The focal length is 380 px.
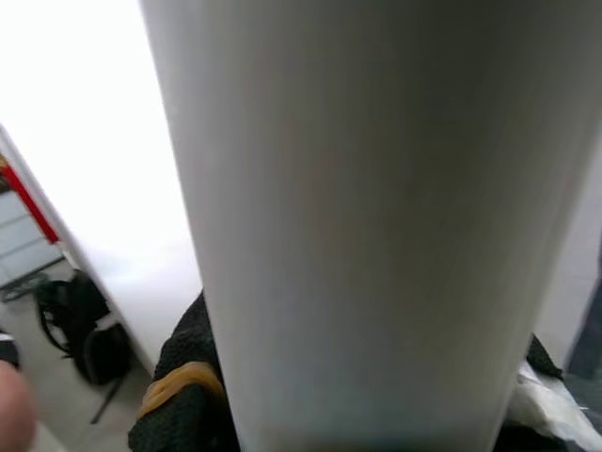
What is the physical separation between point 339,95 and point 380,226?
1.7cm

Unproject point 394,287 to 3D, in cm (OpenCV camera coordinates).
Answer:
(1.3, 0.9, 5.3)

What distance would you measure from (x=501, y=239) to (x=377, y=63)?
0.091 ft

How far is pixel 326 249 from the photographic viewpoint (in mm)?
50

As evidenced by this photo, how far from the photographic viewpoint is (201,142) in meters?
0.05

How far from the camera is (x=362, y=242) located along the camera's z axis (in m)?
0.05

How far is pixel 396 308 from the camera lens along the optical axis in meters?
0.05

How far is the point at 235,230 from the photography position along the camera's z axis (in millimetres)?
51

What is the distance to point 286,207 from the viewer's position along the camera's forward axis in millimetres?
47

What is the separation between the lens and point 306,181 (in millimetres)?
46

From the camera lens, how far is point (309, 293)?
5.3 cm

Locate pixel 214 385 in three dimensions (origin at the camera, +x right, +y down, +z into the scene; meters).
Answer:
(-0.014, 0.027, 0.063)

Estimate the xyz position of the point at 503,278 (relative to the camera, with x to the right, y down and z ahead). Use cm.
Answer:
(2.8, 0.8, 5.3)

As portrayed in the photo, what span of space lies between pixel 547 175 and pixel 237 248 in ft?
0.13

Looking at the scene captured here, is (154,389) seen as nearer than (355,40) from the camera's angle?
No

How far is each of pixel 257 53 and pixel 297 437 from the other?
0.182 feet

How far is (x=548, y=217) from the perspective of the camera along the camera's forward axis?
0.05 metres

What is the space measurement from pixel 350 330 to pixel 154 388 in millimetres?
33
